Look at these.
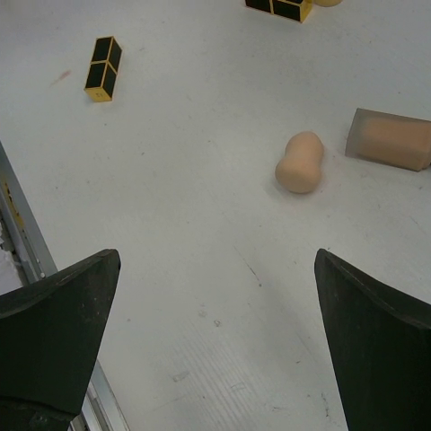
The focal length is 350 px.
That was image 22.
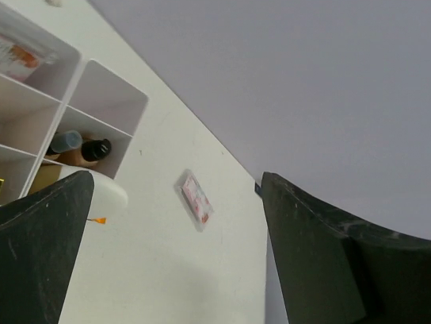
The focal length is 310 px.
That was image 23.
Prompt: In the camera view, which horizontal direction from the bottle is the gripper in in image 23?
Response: right

